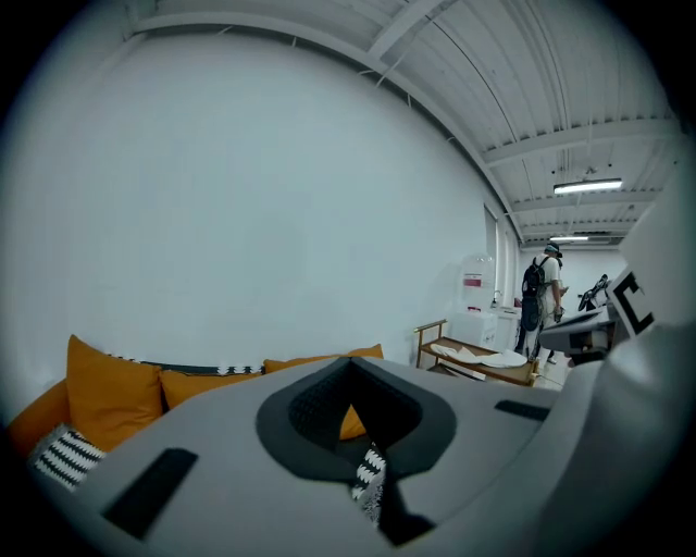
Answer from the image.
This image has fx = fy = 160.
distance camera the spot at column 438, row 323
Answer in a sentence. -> The photo places the spot at column 438, row 323 at a depth of 105.4cm.
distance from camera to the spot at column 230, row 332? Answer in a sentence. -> The photo places the spot at column 230, row 332 at a depth of 53.2cm.
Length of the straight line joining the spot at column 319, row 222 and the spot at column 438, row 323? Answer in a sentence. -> The distance separating the spot at column 319, row 222 and the spot at column 438, row 323 is roughly 101.2cm.
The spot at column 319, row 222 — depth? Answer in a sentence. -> Along the camera's viewing axis, the spot at column 319, row 222 is 71.2cm out.
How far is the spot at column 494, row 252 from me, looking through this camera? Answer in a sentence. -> Looking through the camera, the spot at column 494, row 252 is about 226.1cm away.
